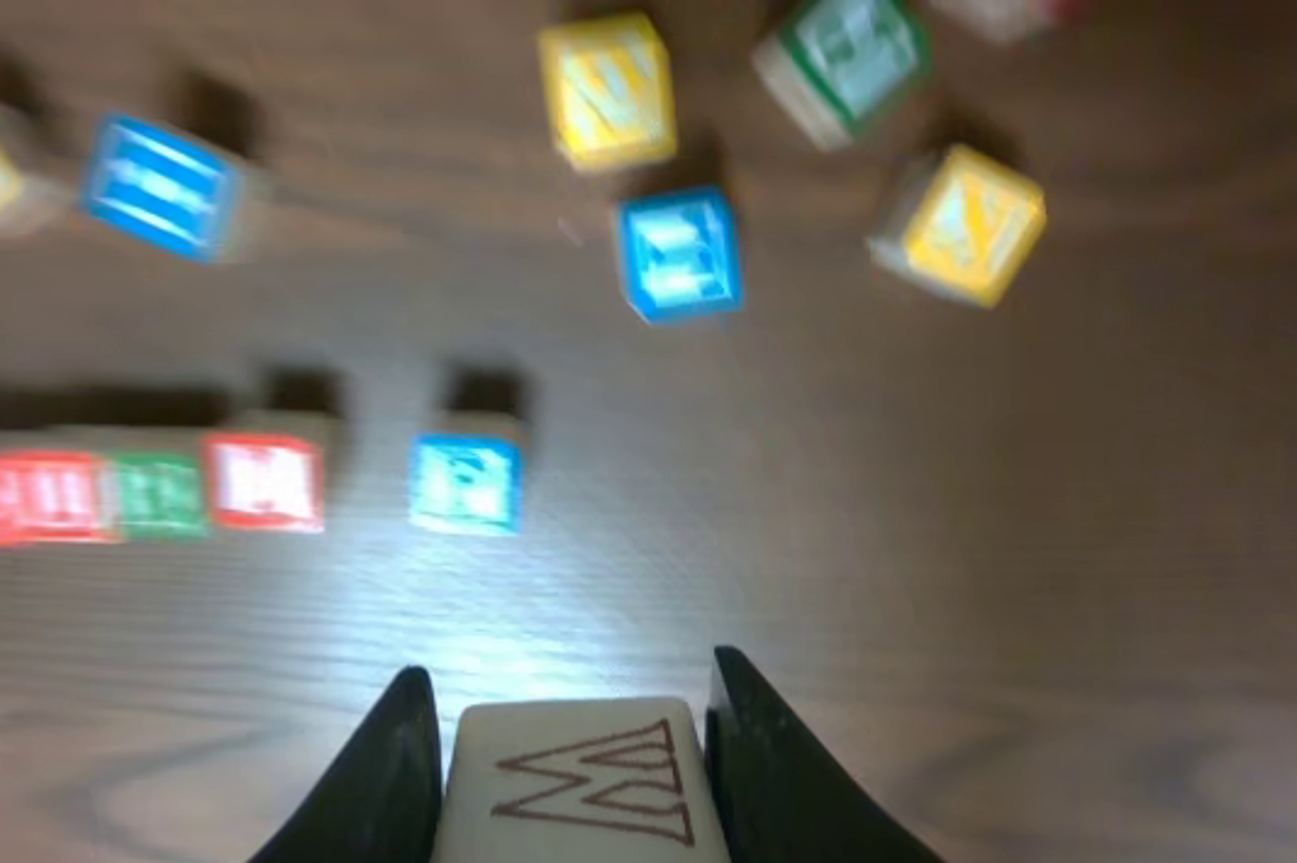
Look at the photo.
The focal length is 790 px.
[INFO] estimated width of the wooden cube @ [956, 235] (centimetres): 3.9
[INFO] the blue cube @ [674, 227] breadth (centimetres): 3.3
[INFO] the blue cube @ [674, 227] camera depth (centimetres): 22.4
